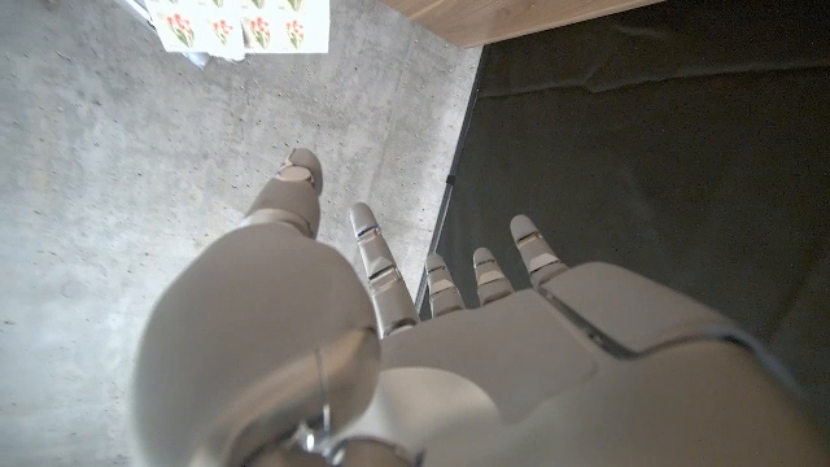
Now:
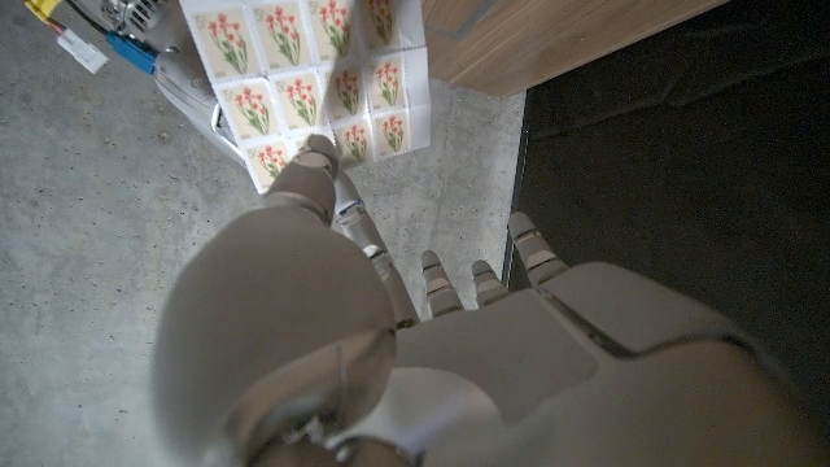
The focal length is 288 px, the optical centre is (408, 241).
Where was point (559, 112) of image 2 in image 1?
[506, 76]
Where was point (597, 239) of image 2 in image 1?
[514, 201]
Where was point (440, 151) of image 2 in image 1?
[391, 91]
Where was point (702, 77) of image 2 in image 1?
[616, 69]
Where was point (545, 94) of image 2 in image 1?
[496, 54]
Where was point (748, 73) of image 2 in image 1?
[646, 75]
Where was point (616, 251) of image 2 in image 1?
[526, 213]
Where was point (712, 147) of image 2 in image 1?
[609, 134]
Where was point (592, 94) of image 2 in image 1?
[535, 64]
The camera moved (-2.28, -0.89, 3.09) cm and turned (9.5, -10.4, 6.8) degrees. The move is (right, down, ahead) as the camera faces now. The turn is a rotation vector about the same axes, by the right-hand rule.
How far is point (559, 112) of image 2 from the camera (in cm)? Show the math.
Match in image 1: (506, 76)
Lens distortion: small, but non-square pixels can throw off triangulation
Estimated depth: about 65.4 cm
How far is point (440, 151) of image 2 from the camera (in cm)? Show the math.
Match in image 1: (391, 91)
Lens distortion: small, but non-square pixels can throw off triangulation
Estimated depth: about 80.2 cm
